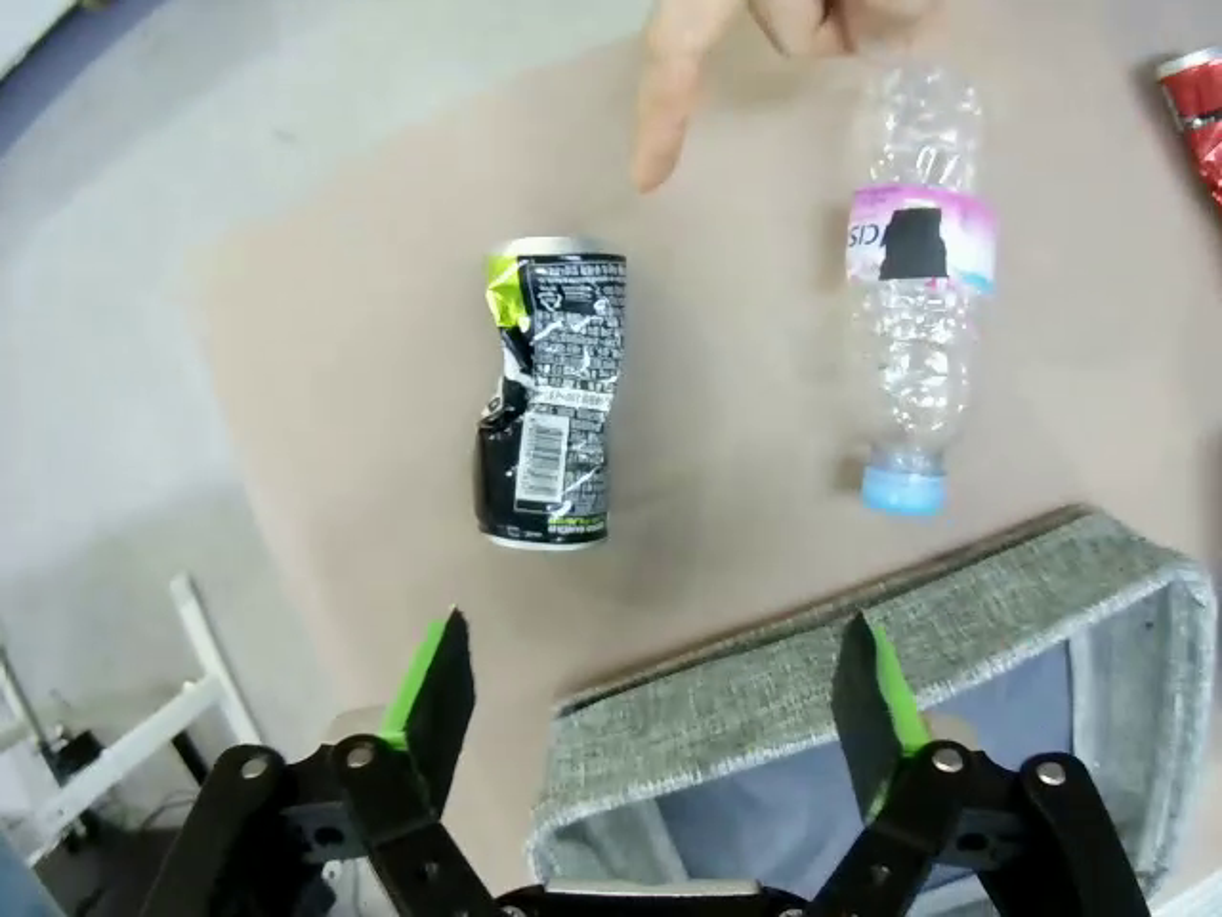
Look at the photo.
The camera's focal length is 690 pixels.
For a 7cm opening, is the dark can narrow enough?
yes
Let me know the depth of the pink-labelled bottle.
21.4cm
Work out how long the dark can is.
10.8cm
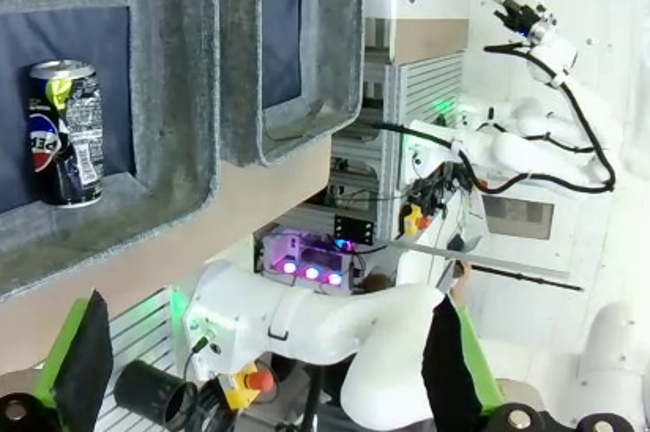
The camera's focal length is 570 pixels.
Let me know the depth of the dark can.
43.1cm
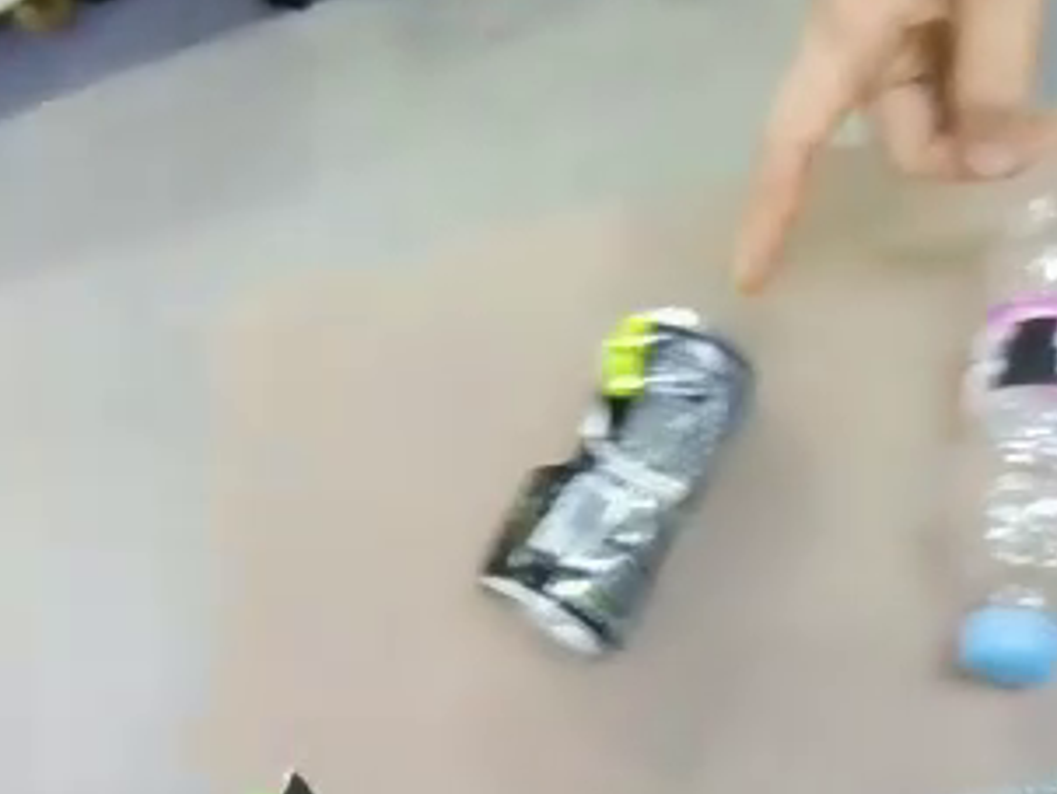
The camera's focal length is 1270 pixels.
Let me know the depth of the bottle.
37.9cm
